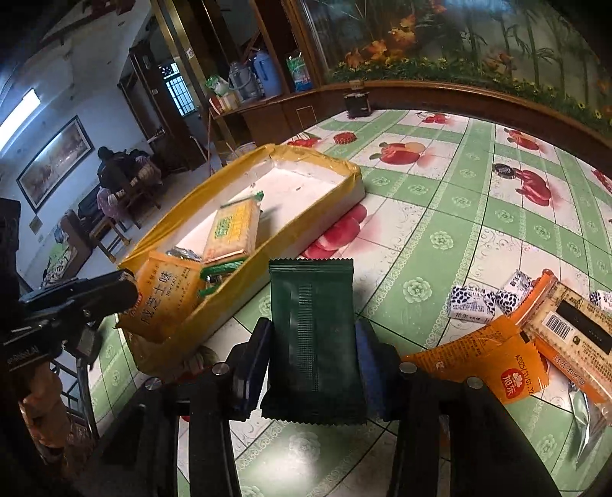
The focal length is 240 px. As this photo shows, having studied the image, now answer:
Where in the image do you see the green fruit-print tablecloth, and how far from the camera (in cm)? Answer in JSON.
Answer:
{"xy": [439, 214], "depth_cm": 20.8}

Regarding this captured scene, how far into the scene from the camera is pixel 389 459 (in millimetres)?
97

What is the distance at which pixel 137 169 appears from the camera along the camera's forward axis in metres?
2.323

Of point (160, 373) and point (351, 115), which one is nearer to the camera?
point (160, 373)

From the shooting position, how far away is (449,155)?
27.5 centimetres

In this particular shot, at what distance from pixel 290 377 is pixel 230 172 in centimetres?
30.5

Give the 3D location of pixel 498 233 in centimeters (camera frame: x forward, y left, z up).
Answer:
(17.2, -17.7, 2.9)

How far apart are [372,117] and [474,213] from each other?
0.384 m

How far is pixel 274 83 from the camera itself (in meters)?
1.225

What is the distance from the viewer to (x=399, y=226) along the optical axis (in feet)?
0.698

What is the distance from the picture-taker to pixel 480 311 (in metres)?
0.124

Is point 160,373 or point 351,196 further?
point 351,196

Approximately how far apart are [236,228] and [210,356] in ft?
0.387

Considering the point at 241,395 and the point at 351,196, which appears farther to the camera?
the point at 351,196

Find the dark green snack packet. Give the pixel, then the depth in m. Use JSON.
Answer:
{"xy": [311, 325], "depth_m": 0.119}

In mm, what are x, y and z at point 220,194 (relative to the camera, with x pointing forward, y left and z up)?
(321, 135, 103)

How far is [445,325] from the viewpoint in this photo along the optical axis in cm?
14.2

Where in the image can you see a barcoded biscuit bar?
(574,328)

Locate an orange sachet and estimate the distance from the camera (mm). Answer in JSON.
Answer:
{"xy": [493, 359], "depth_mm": 100}

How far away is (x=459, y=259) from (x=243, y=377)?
181 mm

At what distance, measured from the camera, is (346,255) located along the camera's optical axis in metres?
0.209
